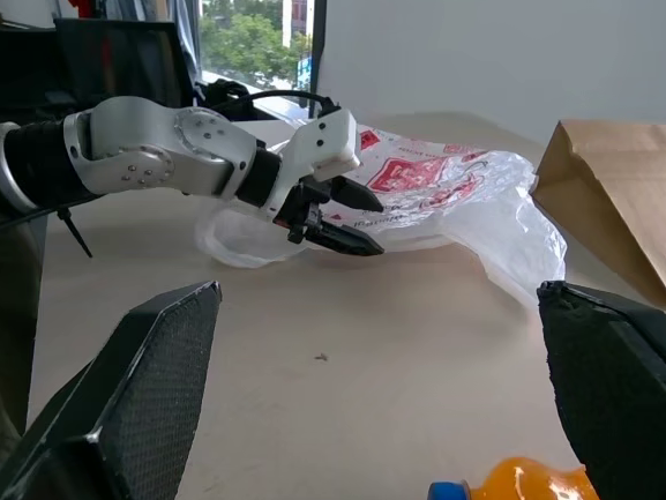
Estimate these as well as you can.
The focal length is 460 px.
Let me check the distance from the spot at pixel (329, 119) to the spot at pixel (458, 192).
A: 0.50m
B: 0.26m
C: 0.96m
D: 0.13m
D
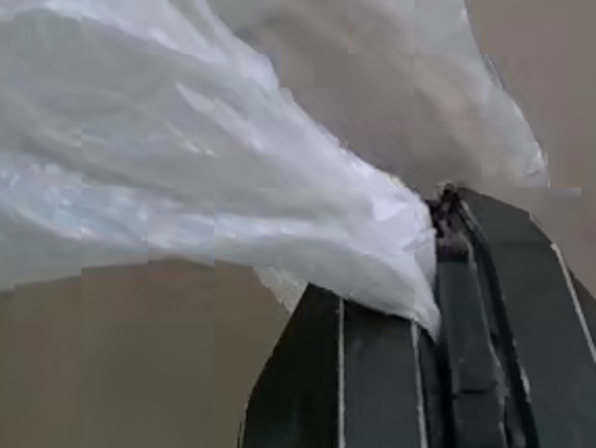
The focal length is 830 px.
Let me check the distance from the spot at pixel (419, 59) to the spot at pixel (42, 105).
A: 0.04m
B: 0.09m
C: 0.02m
A
